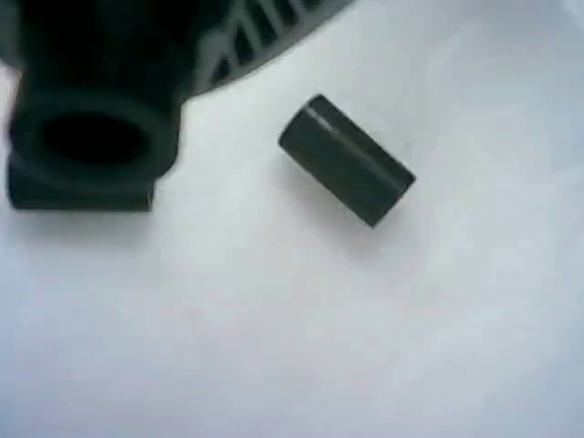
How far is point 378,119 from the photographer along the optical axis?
0.26 metres

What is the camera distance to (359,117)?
0.26m

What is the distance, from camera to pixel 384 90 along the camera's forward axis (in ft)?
0.84

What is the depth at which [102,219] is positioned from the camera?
0.818 ft

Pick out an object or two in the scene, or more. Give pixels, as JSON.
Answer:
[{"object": "empty-looking sleeve", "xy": [92, 137]}]

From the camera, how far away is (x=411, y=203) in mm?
271

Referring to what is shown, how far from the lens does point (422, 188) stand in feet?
0.89
